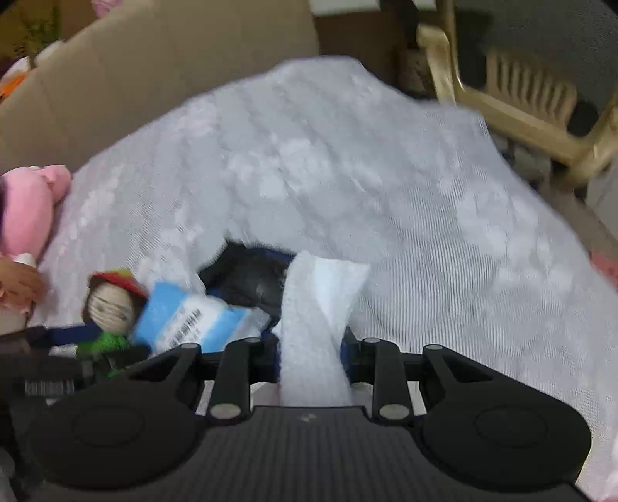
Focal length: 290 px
(1) Estimate the camera's range to the point at <550, 231>.
a) 418 millimetres b) 241 millimetres c) 1264 millimetres d) 727 millimetres
Solution: b
(2) Estimate the camera's range to the point at <128, 87>.
a) 499 millimetres b) 254 millimetres c) 978 millimetres
Solution: a
(3) Estimate the camera's range to the point at <286, 162>.
a) 628 millimetres b) 360 millimetres
Solution: b
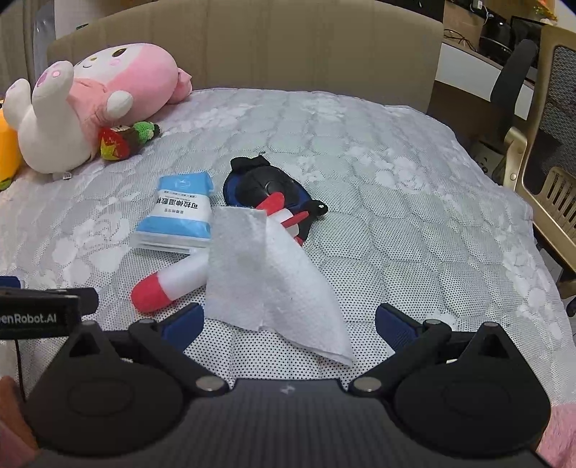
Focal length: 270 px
(4) Estimate the camera's range to the point at <193, 319>.
a) 118 millimetres b) 25 millimetres c) 55 millimetres d) 12 millimetres
Solution: a
(5) Estimate the camera's range to the point at <307, 334>.
a) 193 millimetres b) 325 millimetres
Solution: a
(6) Estimate the camera's range to the point at <309, 73>.
a) 415 millimetres b) 663 millimetres
Solution: b
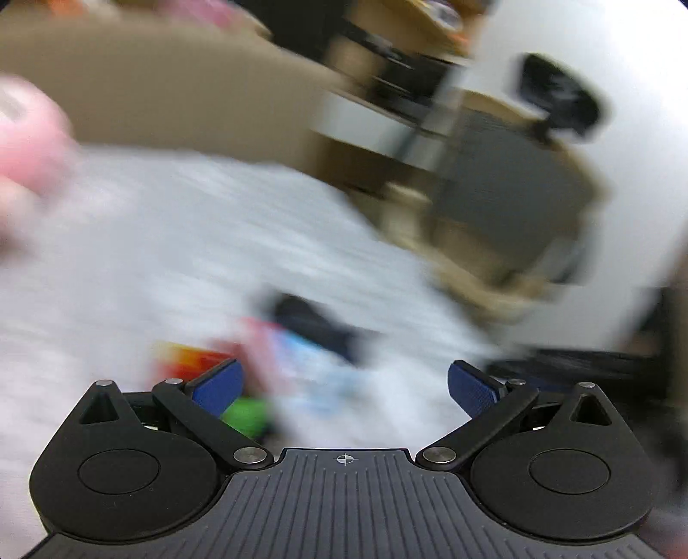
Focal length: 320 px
(7) Estimate the camera's range to the point at <134, 515>.
a) 36 millimetres b) 20 millimetres
Solution: a
(8) Estimate the camera's range to the point at <183, 169>.
a) 396 millimetres b) 614 millimetres
Solution: b
(9) Estimate the camera's range to the point at <389, 348>.
a) 224 millimetres b) 1434 millimetres c) 416 millimetres d) 773 millimetres
Solution: c
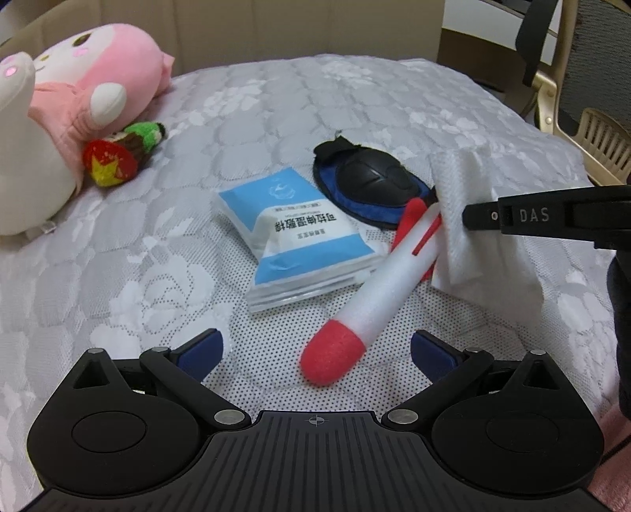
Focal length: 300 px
(10) Estimate the camera's range to the point at <525, 226>.
a) 23 millimetres b) 51 millimetres c) 113 millimetres
Solution: c
(11) Estimate the camera's range to the point at <540, 138>.
a) 400 millimetres b) 746 millimetres
Solution: a
(12) Estimate the camera's range to the point at <105, 396>.
a) 57 millimetres b) 31 millimetres c) 17 millimetres
Solution: a
